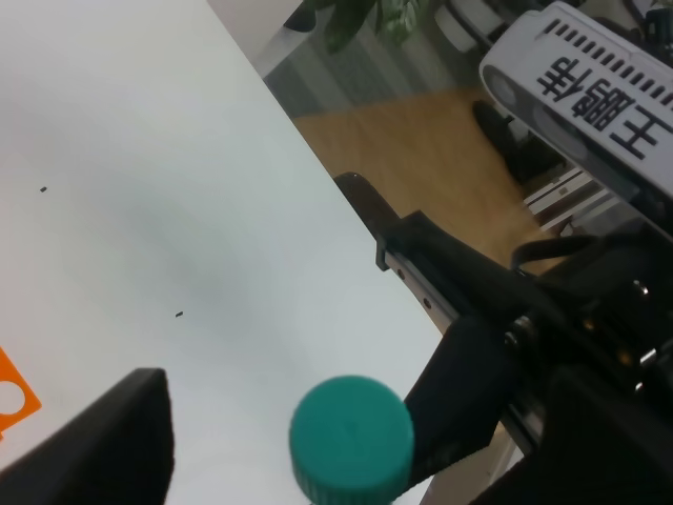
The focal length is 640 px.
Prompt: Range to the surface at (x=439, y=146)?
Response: Around 294.7 cm.

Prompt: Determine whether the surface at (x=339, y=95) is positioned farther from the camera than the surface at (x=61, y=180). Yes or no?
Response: Yes.

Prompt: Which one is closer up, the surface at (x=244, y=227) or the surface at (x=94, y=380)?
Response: The surface at (x=94, y=380).

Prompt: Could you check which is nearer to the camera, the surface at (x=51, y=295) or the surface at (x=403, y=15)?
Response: The surface at (x=51, y=295).

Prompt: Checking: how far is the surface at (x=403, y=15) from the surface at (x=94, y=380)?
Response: Around 102.2 cm.

